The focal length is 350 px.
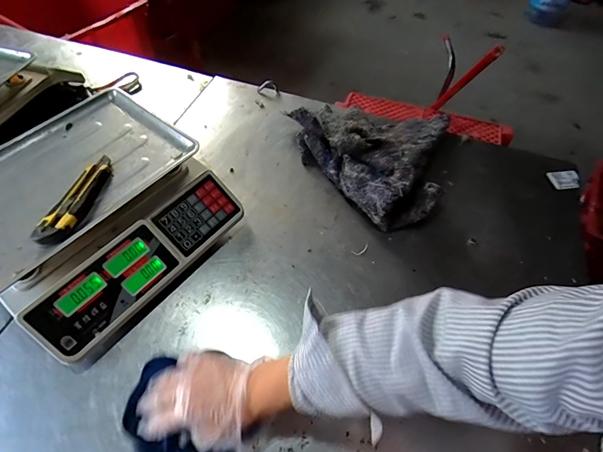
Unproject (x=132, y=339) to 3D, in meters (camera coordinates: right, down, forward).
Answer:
(-0.241, 0.162, 0.504)

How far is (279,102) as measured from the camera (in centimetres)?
78.6

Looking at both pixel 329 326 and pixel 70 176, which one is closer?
pixel 329 326

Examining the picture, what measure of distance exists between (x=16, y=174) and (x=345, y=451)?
60.6 cm

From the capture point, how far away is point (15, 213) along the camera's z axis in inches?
19.61

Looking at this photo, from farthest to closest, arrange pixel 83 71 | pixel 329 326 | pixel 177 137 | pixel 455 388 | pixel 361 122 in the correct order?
pixel 83 71 → pixel 361 122 → pixel 177 137 → pixel 329 326 → pixel 455 388

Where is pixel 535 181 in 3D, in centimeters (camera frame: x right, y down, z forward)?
(45.3, -8.7, 68.5)

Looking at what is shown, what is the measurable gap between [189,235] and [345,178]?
27.7 cm

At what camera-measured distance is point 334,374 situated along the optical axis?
345 millimetres

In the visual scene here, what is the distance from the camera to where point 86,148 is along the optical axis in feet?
1.863

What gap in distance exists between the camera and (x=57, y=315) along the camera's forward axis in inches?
17.88

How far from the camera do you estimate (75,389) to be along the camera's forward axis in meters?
0.465

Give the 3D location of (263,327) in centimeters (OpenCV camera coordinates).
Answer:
(-5.5, 14.5, 50.7)

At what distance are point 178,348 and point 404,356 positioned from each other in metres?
0.318

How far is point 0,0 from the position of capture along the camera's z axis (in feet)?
5.032

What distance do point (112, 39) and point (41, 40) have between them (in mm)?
555

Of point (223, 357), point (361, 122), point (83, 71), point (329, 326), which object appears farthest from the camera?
point (83, 71)

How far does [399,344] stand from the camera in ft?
1.061

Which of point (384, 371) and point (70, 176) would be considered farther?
point (70, 176)

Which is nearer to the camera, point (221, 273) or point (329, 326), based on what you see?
point (329, 326)

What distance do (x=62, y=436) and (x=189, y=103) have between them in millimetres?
646

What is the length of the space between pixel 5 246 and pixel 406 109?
107.4cm

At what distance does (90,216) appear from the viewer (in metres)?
0.477
